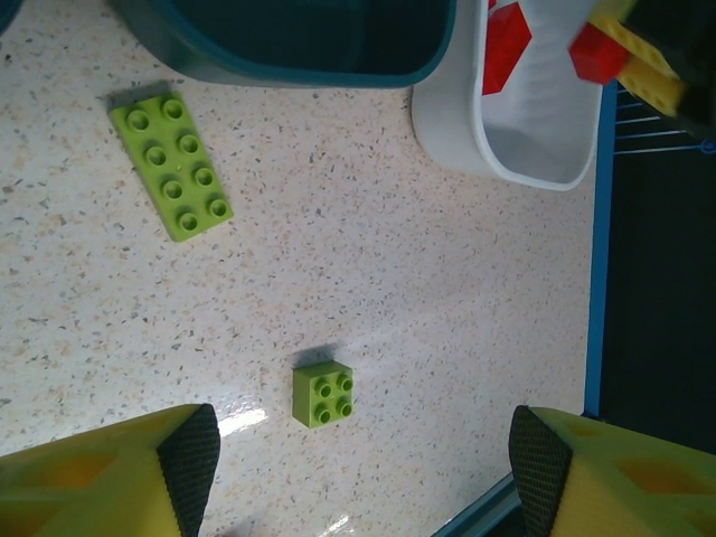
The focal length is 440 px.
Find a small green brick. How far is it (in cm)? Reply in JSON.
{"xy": [154, 128], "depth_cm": 19.3}
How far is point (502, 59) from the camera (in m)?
0.323
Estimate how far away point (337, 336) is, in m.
0.286
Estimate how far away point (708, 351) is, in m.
0.504
